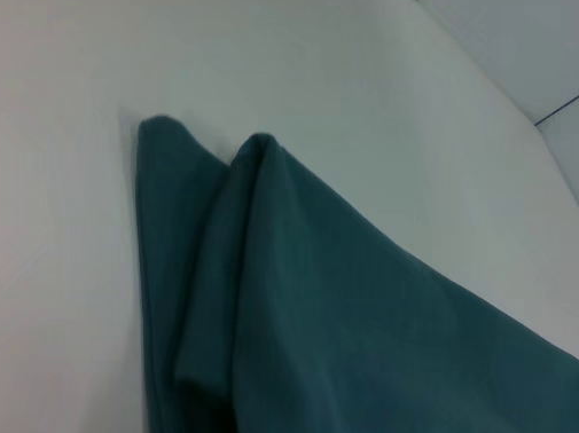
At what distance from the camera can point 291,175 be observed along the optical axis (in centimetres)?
41.4

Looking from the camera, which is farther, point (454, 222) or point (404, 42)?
point (404, 42)

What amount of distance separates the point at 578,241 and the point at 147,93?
0.831m

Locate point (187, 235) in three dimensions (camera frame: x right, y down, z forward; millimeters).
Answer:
(-46, 9, 313)

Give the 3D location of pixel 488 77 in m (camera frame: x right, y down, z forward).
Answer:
(0.339, -0.238, 1.214)

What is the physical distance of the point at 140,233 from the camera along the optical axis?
292mm

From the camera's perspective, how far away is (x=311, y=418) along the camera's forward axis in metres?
0.291

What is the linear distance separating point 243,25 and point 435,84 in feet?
1.416

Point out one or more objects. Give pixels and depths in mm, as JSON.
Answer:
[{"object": "worktop", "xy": [15, 219], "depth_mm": 243}]

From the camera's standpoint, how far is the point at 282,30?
561mm

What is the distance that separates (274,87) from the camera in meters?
0.484

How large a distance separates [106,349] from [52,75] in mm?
132

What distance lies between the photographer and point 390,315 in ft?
1.373

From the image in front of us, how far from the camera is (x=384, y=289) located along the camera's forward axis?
43.2 cm

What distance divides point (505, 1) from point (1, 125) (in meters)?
1.004

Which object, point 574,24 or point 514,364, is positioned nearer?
point 514,364

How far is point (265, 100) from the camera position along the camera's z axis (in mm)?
459

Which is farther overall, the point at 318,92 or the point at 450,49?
the point at 450,49
